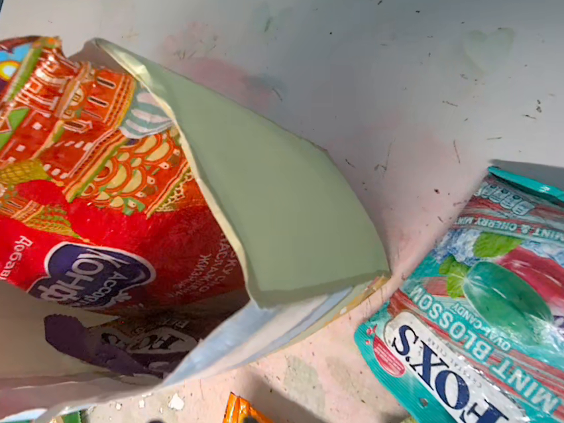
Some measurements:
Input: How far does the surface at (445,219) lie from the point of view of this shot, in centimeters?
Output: Depth: 36.5 cm.
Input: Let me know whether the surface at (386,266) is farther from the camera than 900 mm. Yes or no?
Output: No.
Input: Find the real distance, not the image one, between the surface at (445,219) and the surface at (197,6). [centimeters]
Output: The distance is about 34.1 cm.
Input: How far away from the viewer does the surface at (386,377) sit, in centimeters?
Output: 34.3 cm, roughly.
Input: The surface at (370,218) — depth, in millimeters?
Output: The surface at (370,218) sits about 383 mm away.
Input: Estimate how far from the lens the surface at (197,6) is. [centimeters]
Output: About 50.1 cm.
